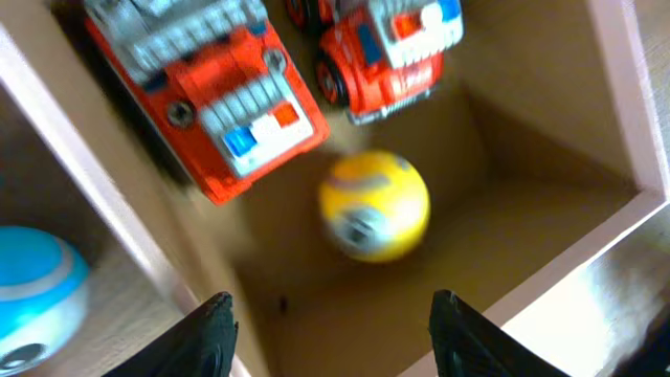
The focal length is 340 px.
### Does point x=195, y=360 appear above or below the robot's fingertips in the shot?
Below.

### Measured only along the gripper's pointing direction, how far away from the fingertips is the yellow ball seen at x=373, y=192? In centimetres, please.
About 7.9 cm.

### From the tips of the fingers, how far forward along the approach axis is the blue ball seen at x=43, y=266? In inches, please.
About 1.5 in.

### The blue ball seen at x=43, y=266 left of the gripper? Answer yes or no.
Yes.

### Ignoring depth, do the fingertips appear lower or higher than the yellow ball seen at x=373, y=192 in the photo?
Lower.

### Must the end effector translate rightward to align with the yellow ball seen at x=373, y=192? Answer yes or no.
Yes.

